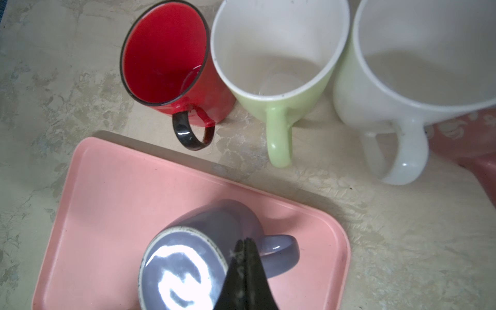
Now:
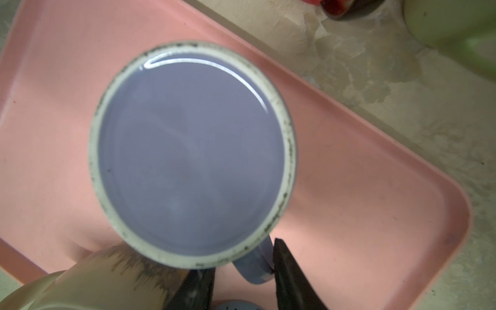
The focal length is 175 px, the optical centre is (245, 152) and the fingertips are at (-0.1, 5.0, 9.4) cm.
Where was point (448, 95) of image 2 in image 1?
[306, 150]
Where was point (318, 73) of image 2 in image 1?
[222, 162]
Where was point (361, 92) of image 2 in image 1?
[251, 165]
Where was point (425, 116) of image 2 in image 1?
[297, 168]
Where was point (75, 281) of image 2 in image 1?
out of view
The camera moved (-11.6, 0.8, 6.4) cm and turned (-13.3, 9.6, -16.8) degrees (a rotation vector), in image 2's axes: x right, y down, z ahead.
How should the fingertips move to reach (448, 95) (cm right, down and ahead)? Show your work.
Same point in image 1: (306, 150)
Lens distortion: small
Corrected for the turn = (306, 150) rotated by (13.3, -9.6, 16.8) degrees = (280, 123)
Shift in x = 280 - 448 = -168 px
Pixels from centre = 280 - 245 = 35 px
Depth = (focal length * move right - pixels from centre * move ahead) / shift = (175 * (-11.6) - 35 * 6.4) / (-168) = (-2030 - 224) / (-168) = -2254 / (-168) = 13.4 cm
Right of the camera ≈ 15.6 cm
Down from the camera ≈ -4.1 cm
Offset = (right, down, depth) - fingertips = (15.6, -4.1, 13.4) - (-0.1, 5.0, 9.4) = (15.7, -9.1, 4.0) cm
If I closed now, would that point be between the fingertips? no
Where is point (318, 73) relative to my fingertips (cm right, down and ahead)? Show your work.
Same point in image 1: (222, 162)
Lens distortion: small
Corrected for the turn = (222, 162) rotated by (13.3, -9.6, 16.8) degrees = (195, 109)
Shift in x = 195 - 318 = -123 px
Pixels from centre = 195 - 245 = -50 px
Depth = (focal length * move right - pixels from centre * move ahead) / shift = (175 * (-11.6) - (-50) * 6.4) / (-123) = (-2030 - (-320)) / (-123) = -1710 / (-123) = 13.9 cm
Right of the camera ≈ 5.8 cm
Down from the camera ≈ -5.9 cm
Offset = (right, down, depth) - fingertips = (5.8, -5.9, 13.9) - (-0.1, 5.0, 9.4) = (5.9, -10.9, 4.5) cm
If I closed now, would that point be between the fingertips? no
